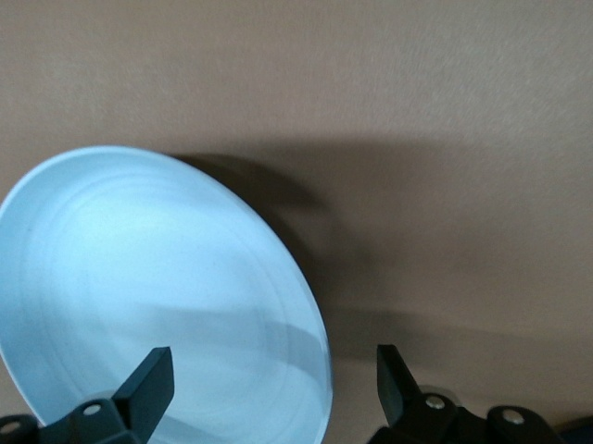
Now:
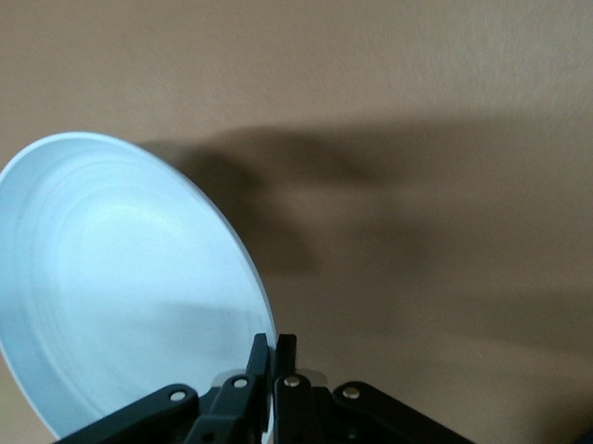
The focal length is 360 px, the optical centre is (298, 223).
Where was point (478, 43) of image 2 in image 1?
[464, 32]
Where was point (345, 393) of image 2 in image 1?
on the gripper
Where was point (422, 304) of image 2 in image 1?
[371, 315]
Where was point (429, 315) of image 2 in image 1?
[377, 328]
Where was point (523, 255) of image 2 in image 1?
[482, 268]
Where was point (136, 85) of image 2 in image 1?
[54, 20]
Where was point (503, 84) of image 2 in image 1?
[485, 81]
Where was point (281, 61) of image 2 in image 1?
[243, 19]
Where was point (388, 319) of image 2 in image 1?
[332, 329]
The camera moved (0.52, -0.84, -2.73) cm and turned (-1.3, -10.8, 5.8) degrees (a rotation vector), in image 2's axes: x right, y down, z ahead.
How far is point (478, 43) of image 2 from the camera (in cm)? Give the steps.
Same point in image 1: (464, 32)
Lens distortion: small
Corrected for the turn = (464, 32) rotated by (1.3, 10.8, -5.8) degrees = (534, -22)
Shift in y = -22 − 43 = -65 px
Pixels from centre = -22 − 223 = -245 px
Depth = (focal length × move down − pixels from centre × move ahead) ÷ shift = (360 × (-0.84) − (-245) × (-2.73)) ÷ (-65) = (-302.4 − 668.85) ÷ (-65) = -971.25 ÷ (-65) = 14.9 cm
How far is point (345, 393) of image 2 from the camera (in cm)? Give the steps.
Same point in image 1: it moves with the camera, so can't triangulate
Depth ≈ 10.8 cm
